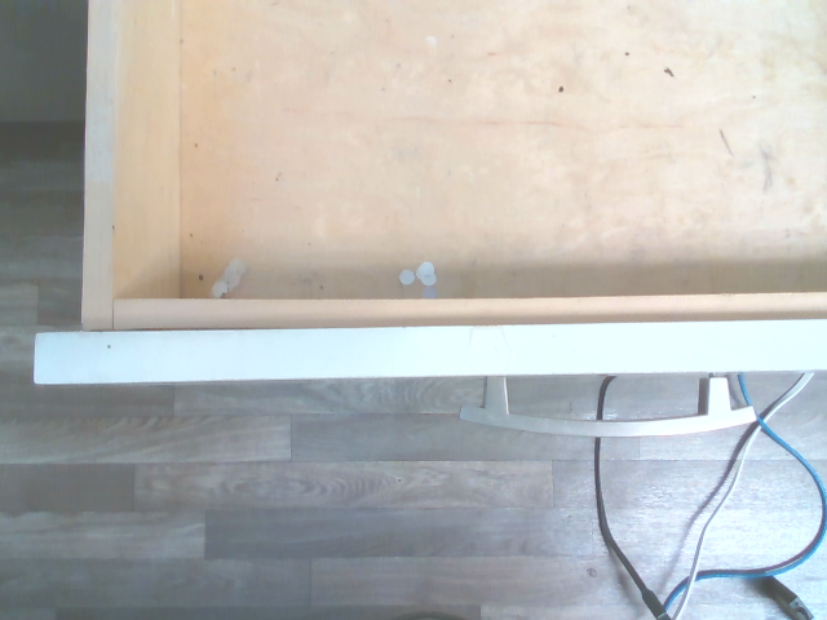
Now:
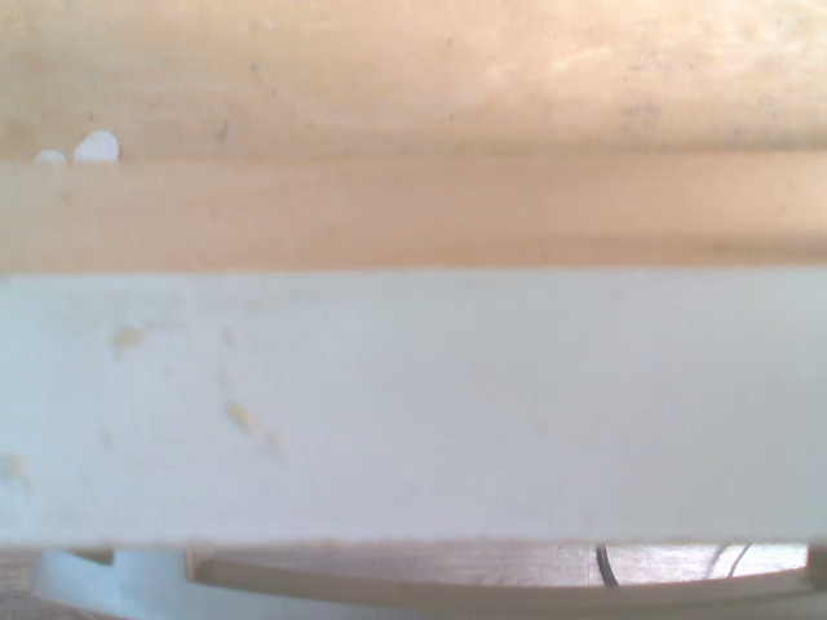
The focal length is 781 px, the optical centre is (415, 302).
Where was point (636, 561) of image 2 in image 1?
[629, 525]
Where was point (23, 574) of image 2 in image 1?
[147, 545]
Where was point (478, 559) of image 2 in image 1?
[507, 526]
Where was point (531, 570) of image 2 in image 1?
[548, 533]
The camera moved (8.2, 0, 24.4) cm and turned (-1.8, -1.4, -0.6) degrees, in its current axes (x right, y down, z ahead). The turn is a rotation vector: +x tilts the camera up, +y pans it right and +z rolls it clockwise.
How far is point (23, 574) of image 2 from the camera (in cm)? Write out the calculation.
Match in image 1: (147, 545)
Lens distortion: small
With the camera's turn undone = (147, 545) rotated by (1.8, 1.4, 0.6) degrees = (168, 514)
Parallax in x = 168 − 23 = 145 px
Pixels from centre = 168 − 415 = -247 px
Depth = (focal length × move right − pixels from centre × move ahead) ÷ parallax = (781 × 8.2 − (-247) × 24.4) ÷ 145 = (6404.2 − (-6026.8)) ÷ 145 = 12431 ÷ 145 = 85.7 cm
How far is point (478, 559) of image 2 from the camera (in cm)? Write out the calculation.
Match in image 1: (507, 526)
Lens distortion: small
With the camera's turn undone = (507, 526) rotated by (1.8, 1.4, 0.6) degrees = (523, 501)
Parallax in y = 501 − 559 = -58 px
Pixels from centre = 501 − 302 = 199 px
Depth = (focal length × move down − pixels from centre × move ahead) ÷ parallax = (781 × 0 − 199 × 24.4) ÷ (-58) = (0 − 4855.6) ÷ (-58) = -4855.6 ÷ (-58) = 83.7 cm
